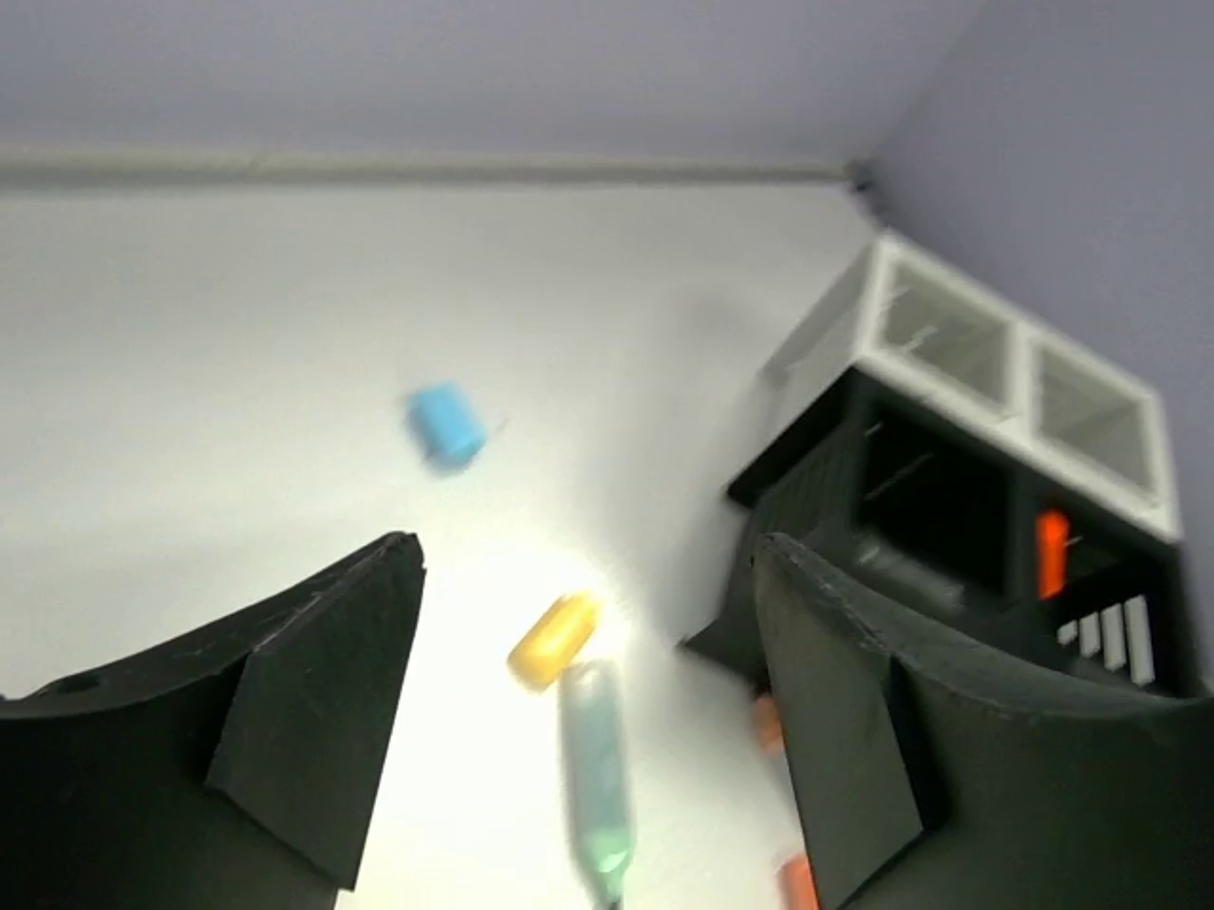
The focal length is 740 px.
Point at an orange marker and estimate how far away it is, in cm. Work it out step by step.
Location: (1051, 554)
Endpoints: (1052, 509), (1052, 598)
Span in the image = 598 - 509 = 89 px
True span: about 4.1 cm
Distance = focal length * true span / span in the image = 740 * 4.1 / 89 = 34.1 cm
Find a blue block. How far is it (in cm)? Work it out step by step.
Location: (446, 423)
Endpoints: (427, 388), (467, 463)
Span in the image = sqrt((467 - 427)^2 + (463 - 388)^2) = 85 px
True span: about 4.4 cm
Distance = focal length * true span / span in the image = 740 * 4.4 / 85 = 38.3 cm
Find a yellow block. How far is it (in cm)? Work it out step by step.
Location: (554, 639)
Endpoints: (521, 679), (593, 596)
Span in the image = sqrt((593 - 521)^2 + (679 - 596)^2) = 110 px
True span: about 5.1 cm
Distance = focal length * true span / span in the image = 740 * 5.1 / 110 = 34.3 cm
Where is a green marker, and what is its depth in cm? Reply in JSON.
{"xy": [596, 770], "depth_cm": 33.0}
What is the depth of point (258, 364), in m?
0.373
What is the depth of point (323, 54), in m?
0.421
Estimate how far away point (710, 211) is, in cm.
58.3
